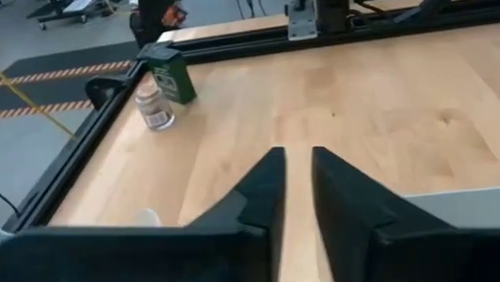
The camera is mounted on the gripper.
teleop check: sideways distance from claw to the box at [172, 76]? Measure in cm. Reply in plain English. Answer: Centering the tool tip on the box at [172, 76] calls for a sideways translation of 14.8 centimeters left.
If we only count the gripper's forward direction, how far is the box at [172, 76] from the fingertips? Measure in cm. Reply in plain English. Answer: Looking down the gripper's axis, the fingertips are behind the box at [172, 76] by 36.5 centimeters.
